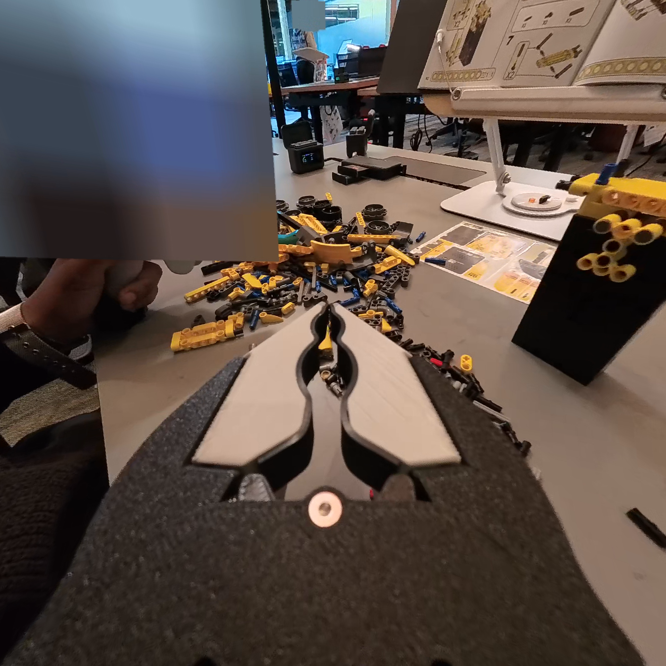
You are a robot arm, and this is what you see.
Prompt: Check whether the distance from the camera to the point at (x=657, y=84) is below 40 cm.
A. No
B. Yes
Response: B. Yes

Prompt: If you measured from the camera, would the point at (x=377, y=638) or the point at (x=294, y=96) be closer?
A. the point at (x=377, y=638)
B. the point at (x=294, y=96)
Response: A. the point at (x=377, y=638)

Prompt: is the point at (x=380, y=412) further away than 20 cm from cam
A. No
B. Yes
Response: A. No

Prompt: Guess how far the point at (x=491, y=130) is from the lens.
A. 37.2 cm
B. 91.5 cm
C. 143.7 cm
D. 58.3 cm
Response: A. 37.2 cm

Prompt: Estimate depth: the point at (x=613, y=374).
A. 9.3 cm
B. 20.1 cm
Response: B. 20.1 cm

